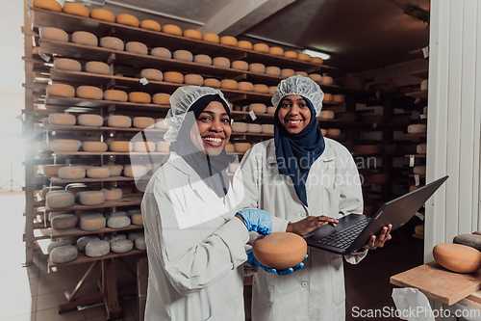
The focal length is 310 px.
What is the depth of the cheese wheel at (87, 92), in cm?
274.8
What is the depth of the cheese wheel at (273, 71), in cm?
368.4
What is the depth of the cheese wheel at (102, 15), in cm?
281.7
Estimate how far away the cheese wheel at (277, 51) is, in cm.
375.0
